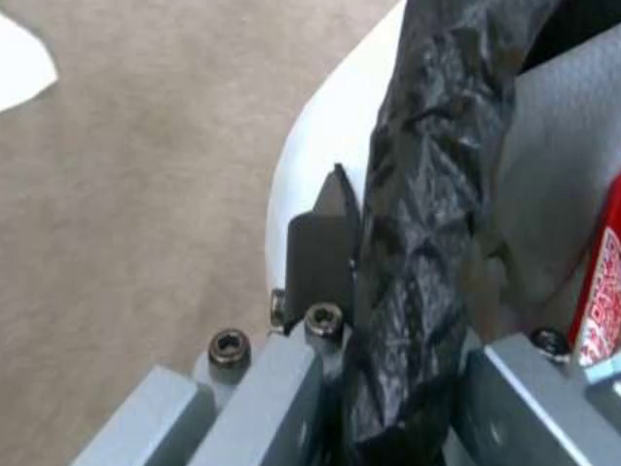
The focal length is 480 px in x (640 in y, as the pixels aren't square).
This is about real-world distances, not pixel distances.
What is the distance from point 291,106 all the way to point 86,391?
1.025 feet

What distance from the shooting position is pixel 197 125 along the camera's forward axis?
0.500m

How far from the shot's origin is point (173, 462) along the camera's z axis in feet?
0.255

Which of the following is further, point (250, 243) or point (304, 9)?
point (304, 9)

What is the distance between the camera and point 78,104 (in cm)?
45.1

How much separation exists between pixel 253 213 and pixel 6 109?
0.787 feet

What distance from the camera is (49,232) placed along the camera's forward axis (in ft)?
1.355

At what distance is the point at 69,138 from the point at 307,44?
0.291m

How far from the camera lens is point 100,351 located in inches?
15.99

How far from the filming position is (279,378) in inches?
3.31

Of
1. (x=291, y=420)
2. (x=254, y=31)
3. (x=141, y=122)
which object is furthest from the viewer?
(x=254, y=31)

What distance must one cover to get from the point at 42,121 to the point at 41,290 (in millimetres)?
121

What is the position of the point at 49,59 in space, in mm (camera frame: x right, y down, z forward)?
(-250, -125, 446)

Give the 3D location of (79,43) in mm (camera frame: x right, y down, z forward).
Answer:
(-230, -142, 465)

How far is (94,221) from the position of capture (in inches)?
16.95

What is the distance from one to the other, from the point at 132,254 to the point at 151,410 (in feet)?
1.259

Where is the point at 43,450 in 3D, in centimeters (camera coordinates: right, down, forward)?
(-20.8, 12.7, 37.2)

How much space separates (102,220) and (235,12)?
0.247 m

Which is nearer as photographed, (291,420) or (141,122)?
(291,420)

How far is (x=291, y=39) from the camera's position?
1.915 feet

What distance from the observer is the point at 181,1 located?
52.9 centimetres

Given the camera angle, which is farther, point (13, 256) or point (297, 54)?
point (297, 54)

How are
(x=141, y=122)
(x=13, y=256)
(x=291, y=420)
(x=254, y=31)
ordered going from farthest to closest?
(x=254, y=31), (x=141, y=122), (x=13, y=256), (x=291, y=420)
